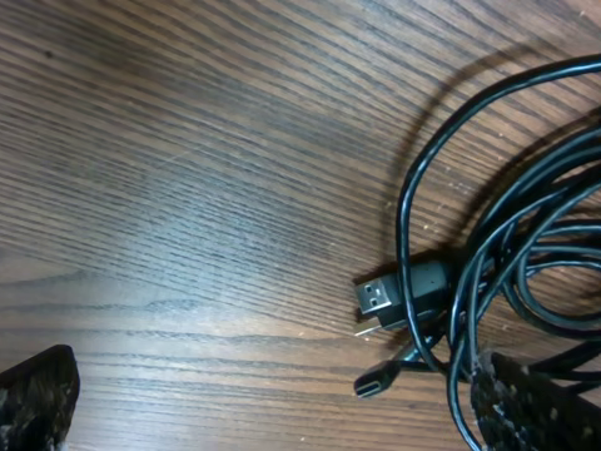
> Which horizontal and vertical shift centers the end effector on the small black plug at (376, 383), in centimeters? A rough figure will do.
right: 5 centimetres and down: 8 centimetres
> In this image, how far are the gripper's fingertips from the silvery flat plug at (378, 298), in centimeters? A rough figure will do.
~9 centimetres
> How far must the end effector move forward until its tips are level with the small black plug at (376, 383), in centimeters? A rough figure will do.
~7 centimetres
